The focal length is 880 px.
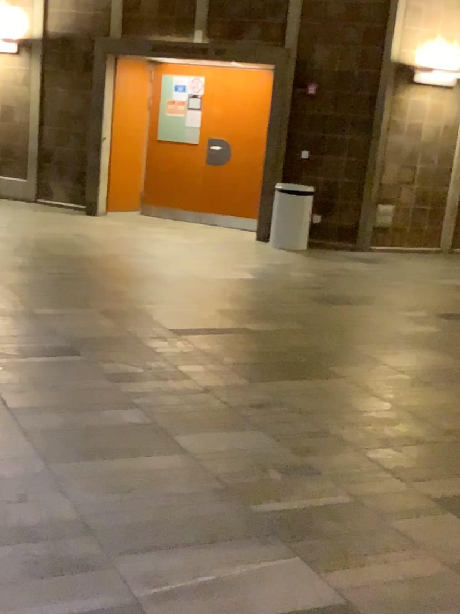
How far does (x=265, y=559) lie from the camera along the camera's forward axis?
278cm

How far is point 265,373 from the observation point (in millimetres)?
4778

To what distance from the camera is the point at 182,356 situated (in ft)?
16.2

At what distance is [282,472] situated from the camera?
11.5 ft

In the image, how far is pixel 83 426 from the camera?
12.4 feet

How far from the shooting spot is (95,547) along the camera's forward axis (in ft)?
8.98

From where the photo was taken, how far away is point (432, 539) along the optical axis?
305cm

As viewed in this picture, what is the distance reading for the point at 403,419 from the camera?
4.28m
